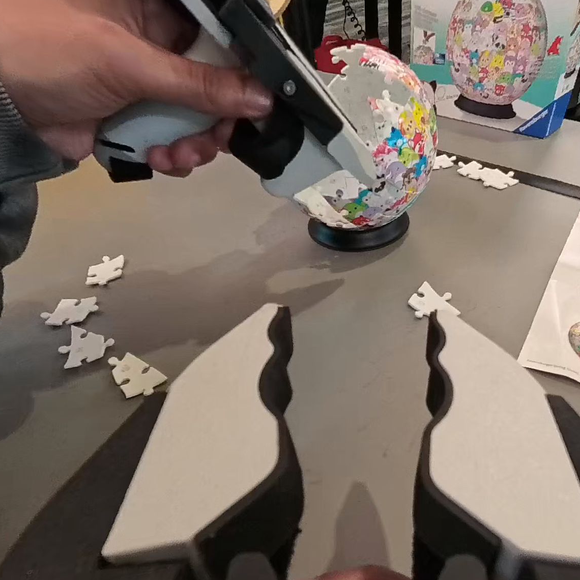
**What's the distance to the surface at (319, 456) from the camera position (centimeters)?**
21.0

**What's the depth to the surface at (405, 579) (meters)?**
0.155

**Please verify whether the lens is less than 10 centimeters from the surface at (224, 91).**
No

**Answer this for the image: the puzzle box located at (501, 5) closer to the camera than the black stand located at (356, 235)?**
No

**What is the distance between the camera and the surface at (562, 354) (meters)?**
0.226

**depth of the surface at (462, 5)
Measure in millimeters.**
465

